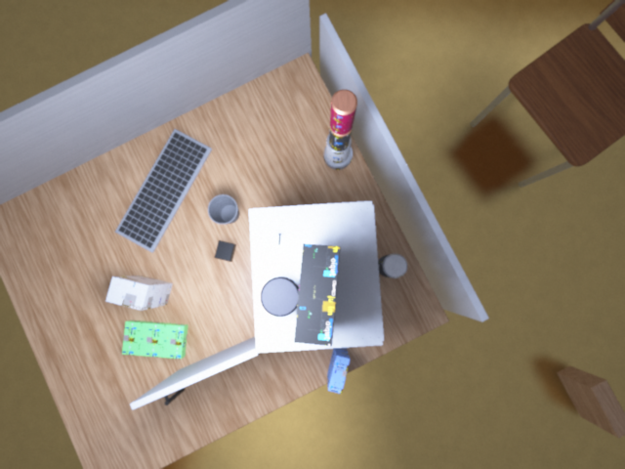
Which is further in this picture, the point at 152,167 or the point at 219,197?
the point at 152,167

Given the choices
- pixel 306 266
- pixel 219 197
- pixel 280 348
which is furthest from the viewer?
pixel 219 197

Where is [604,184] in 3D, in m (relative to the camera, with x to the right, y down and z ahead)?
(1.425, -0.246, 2.047)

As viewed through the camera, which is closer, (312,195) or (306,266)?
(306,266)

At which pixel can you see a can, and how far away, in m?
(393, 266), 1.111 m

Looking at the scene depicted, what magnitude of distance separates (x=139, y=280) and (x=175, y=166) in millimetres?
360

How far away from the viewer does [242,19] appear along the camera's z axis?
0.997 meters

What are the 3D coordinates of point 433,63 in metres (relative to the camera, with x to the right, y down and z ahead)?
(0.610, -0.862, 2.117)

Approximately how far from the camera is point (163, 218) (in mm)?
1243

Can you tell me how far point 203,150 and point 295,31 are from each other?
429 millimetres

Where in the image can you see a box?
[316,294]

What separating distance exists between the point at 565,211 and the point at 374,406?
1.323 m

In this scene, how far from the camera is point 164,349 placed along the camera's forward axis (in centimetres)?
119.0

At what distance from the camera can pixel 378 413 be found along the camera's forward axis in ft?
6.496

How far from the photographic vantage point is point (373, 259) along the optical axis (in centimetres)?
91.9

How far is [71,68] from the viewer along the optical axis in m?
2.157

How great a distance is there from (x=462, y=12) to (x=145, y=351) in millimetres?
2141

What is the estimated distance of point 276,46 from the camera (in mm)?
1178

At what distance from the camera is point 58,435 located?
200.4 cm
